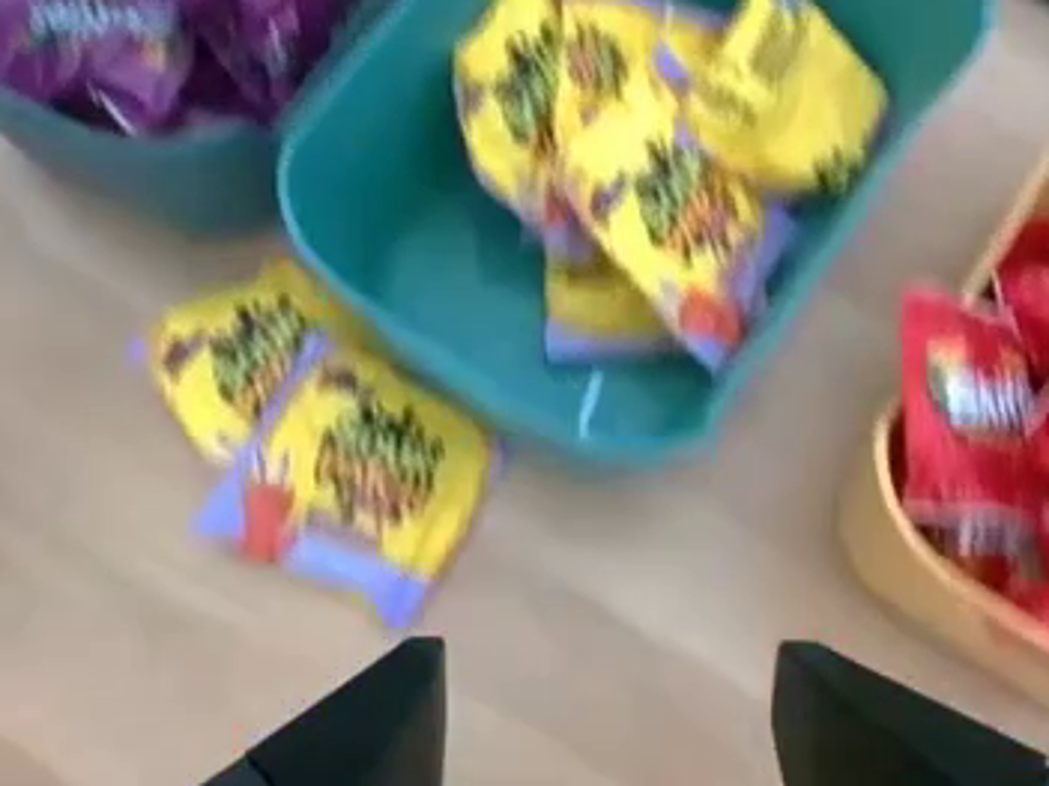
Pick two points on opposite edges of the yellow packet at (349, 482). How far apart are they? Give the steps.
Physical size ≈ 7.6 cm
Edges: (258, 428), (456, 545)
Size in pixels = √((456 - 258)² + (545 - 428)²) = 230 px
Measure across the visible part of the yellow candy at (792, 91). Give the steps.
Physical size ≈ 5.6 cm
Edges: (745, 178), (829, 26)
Size in pixels = √((829 - 745)² + (178 - 26)²) = 174 px
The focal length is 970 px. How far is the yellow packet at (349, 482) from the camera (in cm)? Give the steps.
Depth = focal length × physical size / size in pixels = 970 × 7.6 / 230 = 32.1 cm
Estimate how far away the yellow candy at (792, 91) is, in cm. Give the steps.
Depth = focal length × physical size / size in pixels = 970 × 5.6 / 174 = 31.2 cm
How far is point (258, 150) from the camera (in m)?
0.291
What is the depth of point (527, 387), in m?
0.335
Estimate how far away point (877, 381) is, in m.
0.343
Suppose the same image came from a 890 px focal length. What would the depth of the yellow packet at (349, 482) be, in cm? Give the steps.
Depth = focal length × physical size / size in pixels = 890 × 7.6 / 230 = 29.4 cm
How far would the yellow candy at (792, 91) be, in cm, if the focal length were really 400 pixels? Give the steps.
Depth = focal length × physical size / size in pixels = 400 × 5.6 / 174 = 12.9 cm
